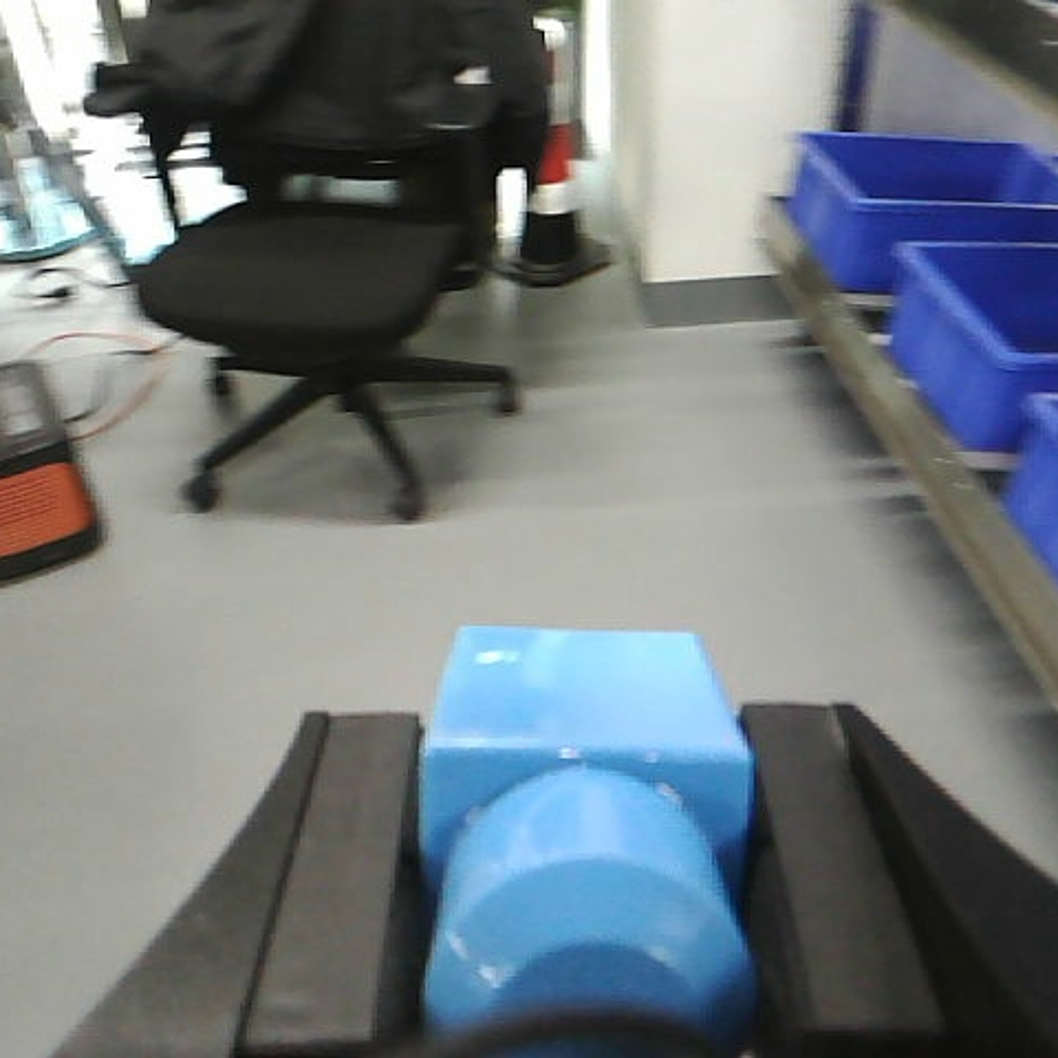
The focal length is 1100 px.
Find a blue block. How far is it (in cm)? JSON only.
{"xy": [587, 704], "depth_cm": 10.6}
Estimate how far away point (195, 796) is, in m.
1.459
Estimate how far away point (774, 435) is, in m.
2.092
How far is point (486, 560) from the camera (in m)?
1.821
